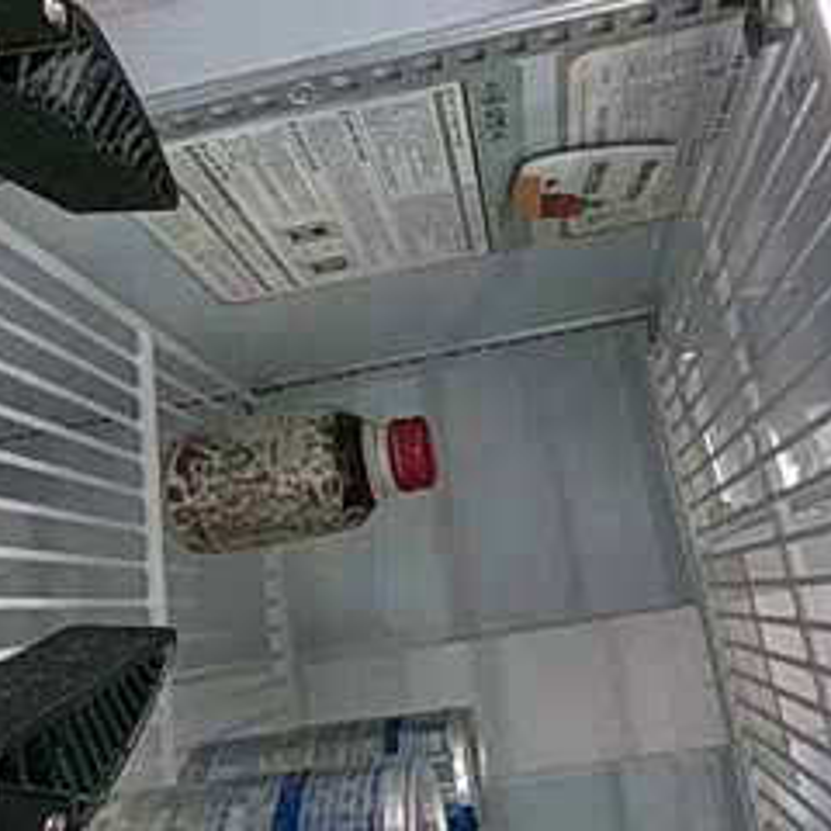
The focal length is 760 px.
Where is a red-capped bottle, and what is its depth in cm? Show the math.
Pixel: (289, 476)
Endpoints: (168, 498), (433, 450)
Size in the image = √((433 − 168)² + (498 − 450)²) = 269 px
Real size ≈ 12.9 cm
Distance = focal length × real size ÷ size in the image = 760 × 12.9 ÷ 269 = 36.4 cm
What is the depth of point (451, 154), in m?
0.30
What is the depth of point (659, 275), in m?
0.44
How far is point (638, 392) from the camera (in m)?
0.52
